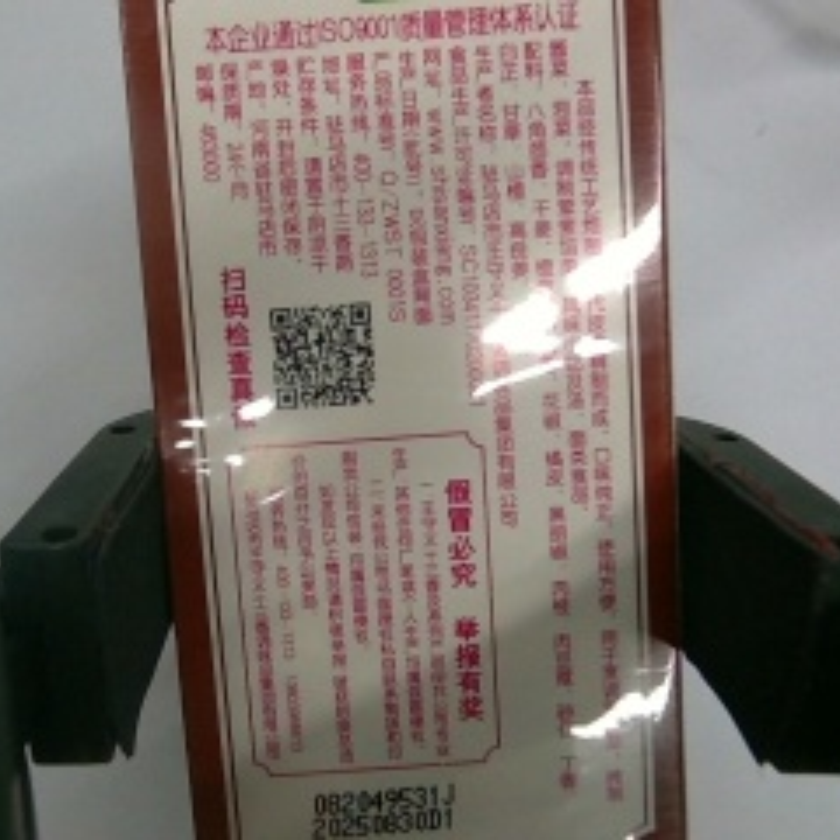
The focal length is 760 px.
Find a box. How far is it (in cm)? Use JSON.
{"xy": [397, 176], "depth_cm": 7.3}
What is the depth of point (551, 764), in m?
0.08
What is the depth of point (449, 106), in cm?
7.3
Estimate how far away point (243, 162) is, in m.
0.07
